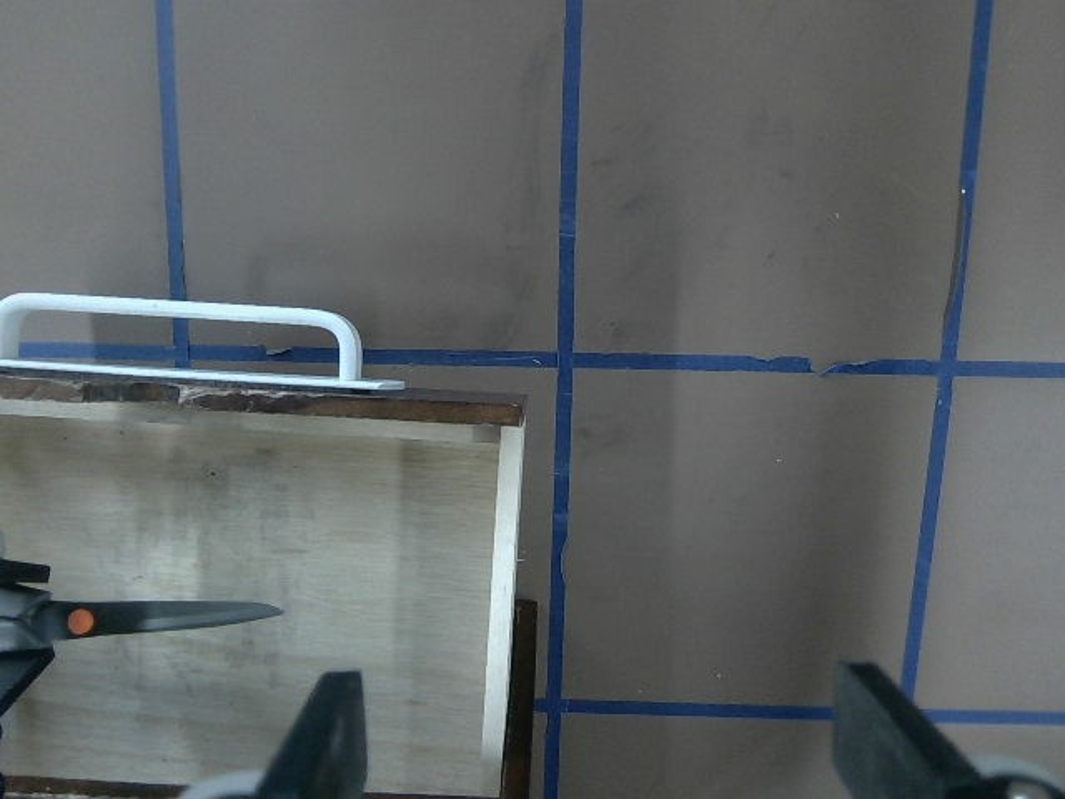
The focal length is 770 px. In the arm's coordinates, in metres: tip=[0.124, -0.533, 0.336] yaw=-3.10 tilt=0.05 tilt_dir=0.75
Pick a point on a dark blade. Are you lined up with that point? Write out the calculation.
Dark blade: pixel (60, 620)
Going straight down, the gripper lands at: (575, 424)
Gap right in the picture ≈ -0.208 m
Gap up in the picture ≈ -0.043 m
Picture right, in the arm's axes = (cos(yaw), sin(yaw)) = (cos(-3.10), sin(-3.10)) = (-0.999, -0.042)
Picture up, in the arm's axes = (-sin(yaw), cos(yaw)) = (0.042, -0.999)
Move = gap right · picture right + gap up · picture up = -0.208 · (-0.999, -0.042) + (-0.043) · (0.042, -0.999) = (0.206, 0.052) m
Goal = tip + move = (0.124, -0.533) + (0.206, 0.052) = (0.330, -0.481) m
Distance to move = √(0.206² + 0.052²) = 0.212 m
Lined up (within 0.02 m)? 0.212 ≥ 0.02, so no
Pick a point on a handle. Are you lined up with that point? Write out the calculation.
Handle: pixel (17, 307)
Going straight down, the gripper lands at: (575, 424)
Gap right in the picture ≈ -0.250 m
Gap up in the picture ≈ 0.081 m
Picture right, in the arm's axes = (cos(yaw), sin(yaw)) = (cos(-3.10), sin(-3.10)) = (-0.999, -0.042)
Picture up, in the arm's axes = (-sin(yaw), cos(yaw)) = (0.042, -0.999)
Move = gap right · picture right + gap up · picture up = -0.250 · (-0.999, -0.042) + 0.081 · (0.042, -0.999) = (0.253, -0.070) m
Goal = tip + move = (0.124, -0.533) + (0.253, -0.070) = (0.377, -0.603) m
Distance to move = √(0.253² + (-0.070)²) = 0.263 m
Lined up (within 0.02 m)? 0.263 ≥ 0.02, so no
